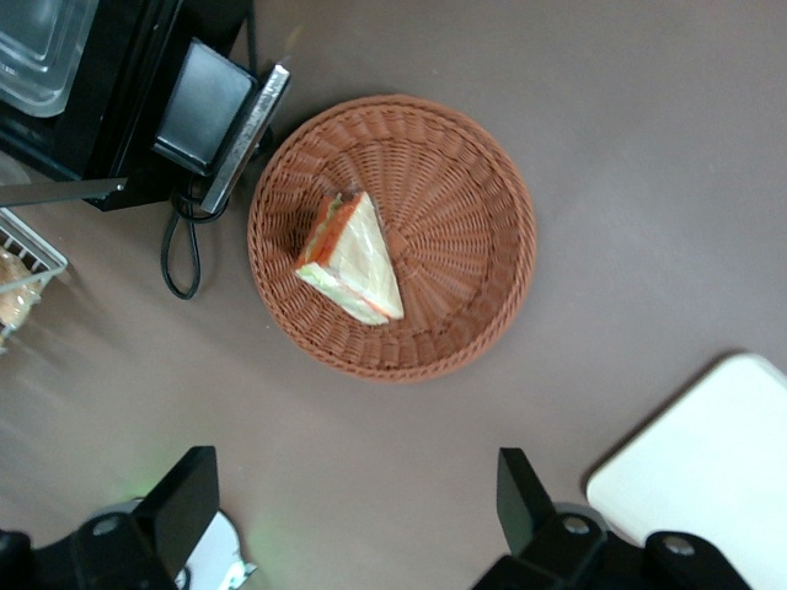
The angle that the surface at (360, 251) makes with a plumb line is 23°.
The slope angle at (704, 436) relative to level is 1°.
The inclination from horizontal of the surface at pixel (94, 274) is 0°.
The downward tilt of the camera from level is 73°.
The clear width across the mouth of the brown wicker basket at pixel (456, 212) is 0.274 metres.
